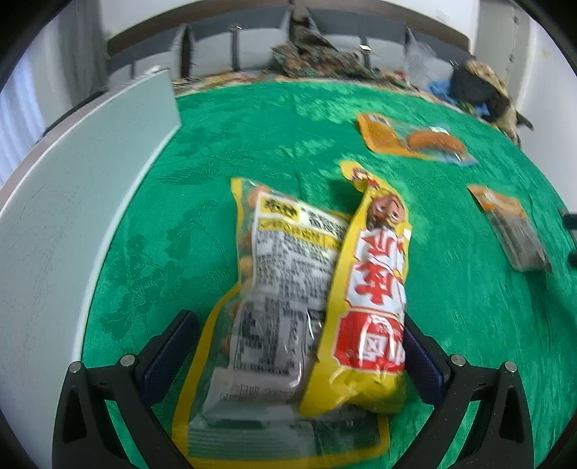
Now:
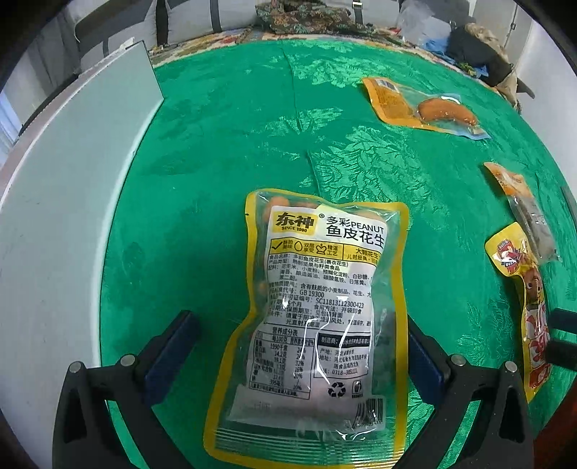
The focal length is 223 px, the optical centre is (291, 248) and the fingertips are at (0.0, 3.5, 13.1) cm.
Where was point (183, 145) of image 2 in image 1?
[193, 163]
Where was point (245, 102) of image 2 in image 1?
[251, 133]
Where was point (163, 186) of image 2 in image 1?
[171, 193]
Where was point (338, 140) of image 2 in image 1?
[327, 164]
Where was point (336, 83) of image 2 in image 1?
[334, 119]
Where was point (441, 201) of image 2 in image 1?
[423, 215]
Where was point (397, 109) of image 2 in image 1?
[386, 140]
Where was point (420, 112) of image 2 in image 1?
[408, 142]
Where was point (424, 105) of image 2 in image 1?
[413, 136]
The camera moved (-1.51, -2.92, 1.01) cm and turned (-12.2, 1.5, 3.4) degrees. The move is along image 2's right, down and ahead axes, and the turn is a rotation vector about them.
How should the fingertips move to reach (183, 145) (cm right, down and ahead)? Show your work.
Match in image 1: (193, 163)
Lens distortion: too large to triangulate
Depth by eye ≈ 16.2 cm
Right of the camera ≈ -9.4 cm
Down from the camera ≈ -8.9 cm
Offset = (right, down, depth) − fingertips = (-9.4, -8.9, 16.2) − (0.0, 3.5, 13.1) = (-9.4, -12.4, 3.1) cm
Between the fingers? no
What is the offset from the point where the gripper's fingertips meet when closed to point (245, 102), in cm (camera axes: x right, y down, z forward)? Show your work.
Match in image 1: (251, 133)
Lens distortion: too large to triangulate
Depth by eye ≈ 18.5 cm
Right of the camera ≈ -4.5 cm
Down from the camera ≈ -14.6 cm
Offset = (right, down, depth) − fingertips = (-4.5, -14.6, 18.5) − (0.0, 3.5, 13.1) = (-4.5, -18.1, 5.4) cm
Between the fingers? no
